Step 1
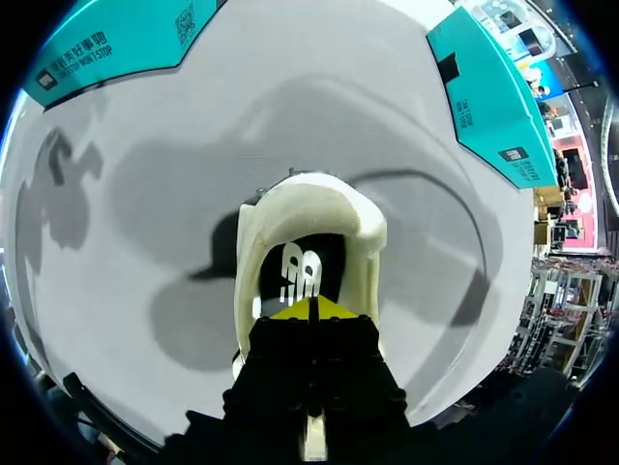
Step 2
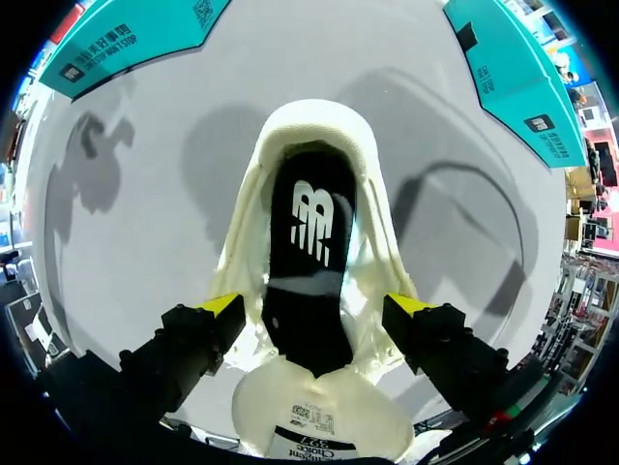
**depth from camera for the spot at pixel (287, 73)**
17.0cm

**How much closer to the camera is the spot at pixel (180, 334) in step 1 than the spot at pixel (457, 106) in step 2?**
4.6cm

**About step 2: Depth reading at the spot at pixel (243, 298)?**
10.4cm

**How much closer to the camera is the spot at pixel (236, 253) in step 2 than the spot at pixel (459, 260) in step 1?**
14.2cm

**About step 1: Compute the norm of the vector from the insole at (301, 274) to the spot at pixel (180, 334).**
14.4cm

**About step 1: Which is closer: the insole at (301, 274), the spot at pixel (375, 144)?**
the insole at (301, 274)

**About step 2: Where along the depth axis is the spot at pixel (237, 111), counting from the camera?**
16.9cm

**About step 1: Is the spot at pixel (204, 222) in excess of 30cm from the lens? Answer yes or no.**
no

